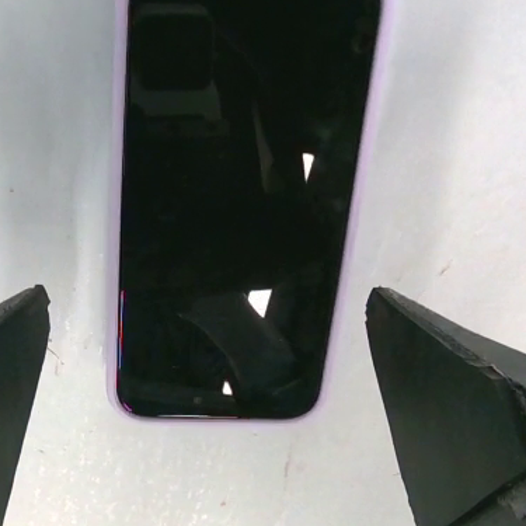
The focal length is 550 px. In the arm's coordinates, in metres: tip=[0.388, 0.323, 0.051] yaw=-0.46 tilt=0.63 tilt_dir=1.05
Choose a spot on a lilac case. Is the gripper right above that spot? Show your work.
Lilac case: at (239, 177)
Where the gripper would land: (204, 265)
Gap right in the image ≈ 0.010 m
Gap up in the image ≈ 0.029 m
Image right, in the arm's axes = (cos(yaw), sin(yaw)) = (cos(-0.46), sin(-0.46)) = (0.896, -0.444)
Image up, in the arm's axes = (-sin(yaw), cos(yaw)) = (0.444, 0.896)
Move = gap right × image right + gap up × image up = 0.010 × (0.896, -0.444) + 0.029 × (0.444, 0.896) = (0.022, 0.022) m
Goal = tip + move = (0.388, 0.323) + (0.022, 0.022) = (0.410, 0.345) m
Distance to move = √(0.022² + 0.022²) = 0.031 m
Lined up (within 0.02 m)? 0.031 ≥ 0.02, so no
